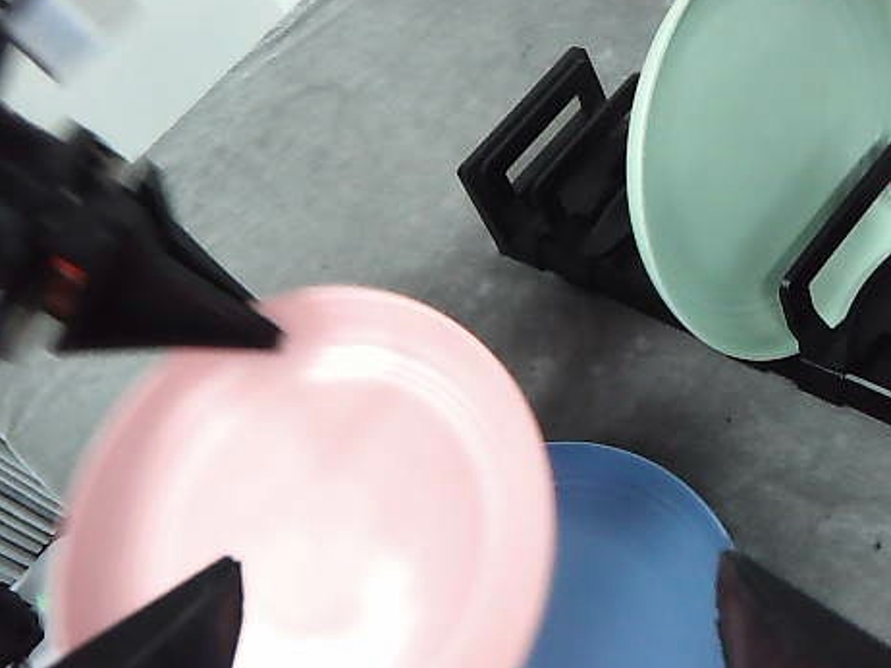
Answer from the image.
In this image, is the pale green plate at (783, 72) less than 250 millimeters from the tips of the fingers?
No.
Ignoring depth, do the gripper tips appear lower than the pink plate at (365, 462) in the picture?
Yes.
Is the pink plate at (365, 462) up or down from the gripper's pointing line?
down
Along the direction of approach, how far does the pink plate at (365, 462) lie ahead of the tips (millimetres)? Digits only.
211
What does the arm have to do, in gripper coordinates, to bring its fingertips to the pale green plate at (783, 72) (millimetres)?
145 right, then 55 up, then 333 forward
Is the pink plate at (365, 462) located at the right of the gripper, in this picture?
No.
